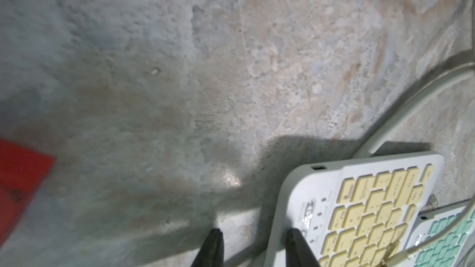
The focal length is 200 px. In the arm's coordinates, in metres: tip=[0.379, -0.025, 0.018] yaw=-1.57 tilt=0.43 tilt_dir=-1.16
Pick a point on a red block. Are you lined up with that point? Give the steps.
Red block: pixel (14, 182)
Where the gripper would land: (245, 222)
Error right in the picture ~ -0.068 m
Error up in the picture ~ 0.048 m
Picture right, in the arm's axes = (cos(yaw), sin(yaw)) = (cos(-1.57), sin(-1.57)) = (0.001, -1.000)
Picture up, in the arm's axes = (-sin(yaw), cos(yaw)) = (1.000, 0.001)
Move = error right * picture right + error up * picture up = -0.068 * (0.001, -1.000) + 0.048 * (1.000, 0.001) = (0.048, 0.068) m
Target = tip + move = (0.379, -0.025) + (0.048, 0.068) = (0.427, 0.043) m
Length of the move = sqrt(0.048**2 + 0.068**2) = 0.083 m
Lined up (within 0.02 m)? 0.083 >= 0.02, so no
